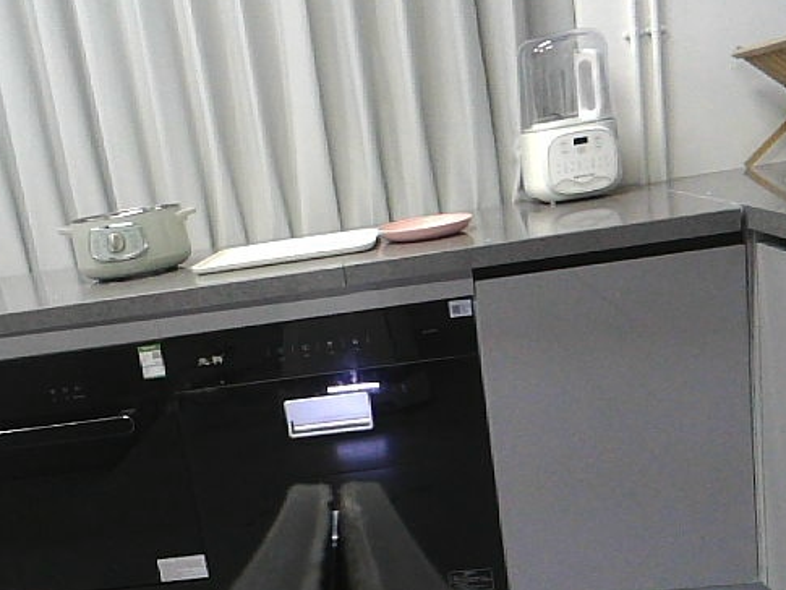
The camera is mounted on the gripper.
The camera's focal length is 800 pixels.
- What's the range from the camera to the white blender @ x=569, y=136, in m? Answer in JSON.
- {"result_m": 1.736}
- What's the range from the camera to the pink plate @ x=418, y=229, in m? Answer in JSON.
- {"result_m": 1.540}
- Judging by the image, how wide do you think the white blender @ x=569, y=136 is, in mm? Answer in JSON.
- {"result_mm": 212}
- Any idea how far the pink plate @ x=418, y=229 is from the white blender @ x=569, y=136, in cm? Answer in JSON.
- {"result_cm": 45.5}
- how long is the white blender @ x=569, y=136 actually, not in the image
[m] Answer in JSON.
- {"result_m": 0.357}
